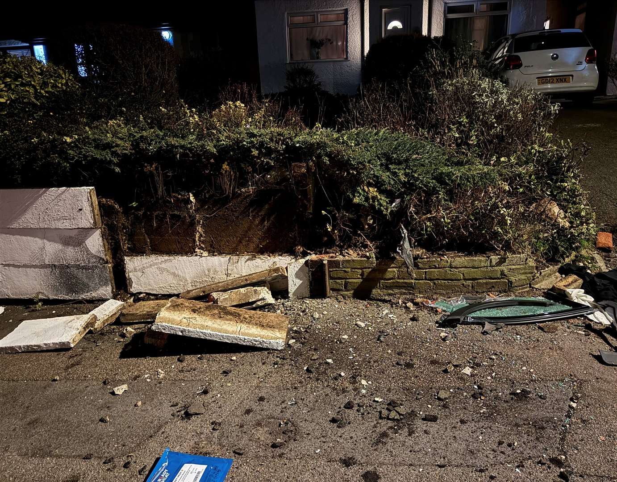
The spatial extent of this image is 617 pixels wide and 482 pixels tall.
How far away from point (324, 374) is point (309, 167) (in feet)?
6.91

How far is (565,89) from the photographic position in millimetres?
10305

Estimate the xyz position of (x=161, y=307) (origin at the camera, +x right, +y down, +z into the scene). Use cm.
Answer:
(-145, 66, 453)

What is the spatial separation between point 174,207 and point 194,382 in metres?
2.07

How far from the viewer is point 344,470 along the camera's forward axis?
2574mm

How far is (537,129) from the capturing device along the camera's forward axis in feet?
20.3

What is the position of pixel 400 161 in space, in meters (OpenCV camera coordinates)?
(0.97, -0.83, 4.80)

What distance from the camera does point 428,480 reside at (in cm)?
247

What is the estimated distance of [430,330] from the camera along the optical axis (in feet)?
13.4

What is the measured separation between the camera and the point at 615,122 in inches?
368

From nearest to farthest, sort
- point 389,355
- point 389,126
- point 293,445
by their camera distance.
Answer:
point 293,445, point 389,355, point 389,126

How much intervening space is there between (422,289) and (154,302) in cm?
273

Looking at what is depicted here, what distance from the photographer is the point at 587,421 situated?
2.85m

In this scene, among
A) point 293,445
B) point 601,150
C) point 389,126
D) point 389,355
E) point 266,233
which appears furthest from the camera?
point 601,150

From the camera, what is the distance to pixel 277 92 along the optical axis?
40.0 ft

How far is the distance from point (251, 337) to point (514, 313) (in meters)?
2.43

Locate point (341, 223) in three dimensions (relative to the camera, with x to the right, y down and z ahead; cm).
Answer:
(35, -18, 474)

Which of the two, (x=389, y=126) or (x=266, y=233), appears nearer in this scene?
(x=266, y=233)

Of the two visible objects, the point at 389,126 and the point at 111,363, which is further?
the point at 389,126

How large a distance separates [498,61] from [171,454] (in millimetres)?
9990

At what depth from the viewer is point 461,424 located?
9.50ft

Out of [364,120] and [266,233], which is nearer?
[266,233]

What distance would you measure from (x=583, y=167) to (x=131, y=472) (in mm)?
7161
